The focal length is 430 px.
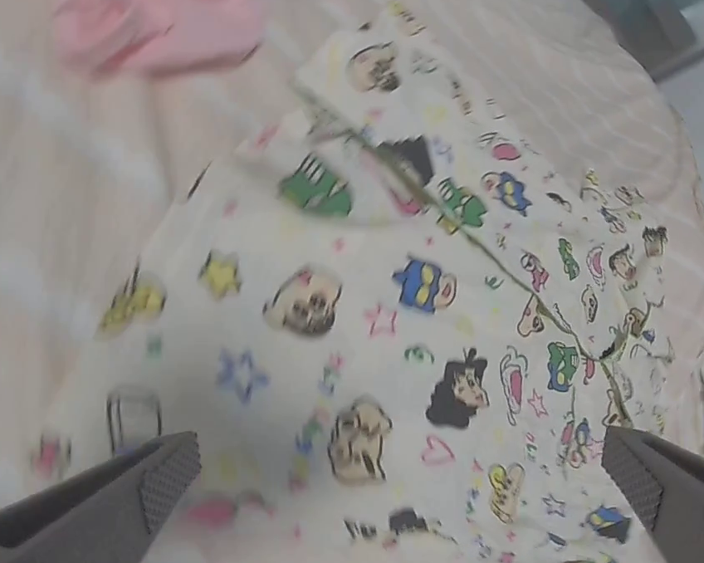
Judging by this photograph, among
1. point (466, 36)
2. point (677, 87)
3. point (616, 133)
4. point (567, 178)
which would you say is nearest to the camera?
point (466, 36)

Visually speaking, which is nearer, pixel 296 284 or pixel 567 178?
pixel 296 284

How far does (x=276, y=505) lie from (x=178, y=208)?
0.151 meters

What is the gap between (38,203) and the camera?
0.170 metres

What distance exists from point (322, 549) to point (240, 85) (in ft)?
0.885

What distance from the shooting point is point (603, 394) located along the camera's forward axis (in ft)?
1.338

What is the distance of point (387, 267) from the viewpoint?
0.272 meters

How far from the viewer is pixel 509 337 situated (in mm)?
325

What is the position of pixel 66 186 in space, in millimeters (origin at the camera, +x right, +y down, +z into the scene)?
(-134, -41, 179)

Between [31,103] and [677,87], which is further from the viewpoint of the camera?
[677,87]

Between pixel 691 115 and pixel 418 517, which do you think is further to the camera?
pixel 691 115

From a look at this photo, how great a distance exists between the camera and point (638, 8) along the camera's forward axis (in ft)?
3.875

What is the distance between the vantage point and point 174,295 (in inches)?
7.74

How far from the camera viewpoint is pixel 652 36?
1087mm

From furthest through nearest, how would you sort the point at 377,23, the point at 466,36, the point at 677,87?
1. the point at 677,87
2. the point at 466,36
3. the point at 377,23

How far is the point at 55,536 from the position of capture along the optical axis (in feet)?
0.178

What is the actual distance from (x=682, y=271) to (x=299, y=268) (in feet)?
2.007

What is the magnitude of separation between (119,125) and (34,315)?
0.104m

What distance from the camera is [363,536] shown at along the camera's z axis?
221 millimetres

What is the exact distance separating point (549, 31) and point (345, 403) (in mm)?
779

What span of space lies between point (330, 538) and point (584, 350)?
0.320 meters

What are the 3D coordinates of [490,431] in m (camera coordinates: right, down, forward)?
(0.097, 0.110, 0.295)

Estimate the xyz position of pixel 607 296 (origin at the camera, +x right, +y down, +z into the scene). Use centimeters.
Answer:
(30.8, 2.4, 46.8)
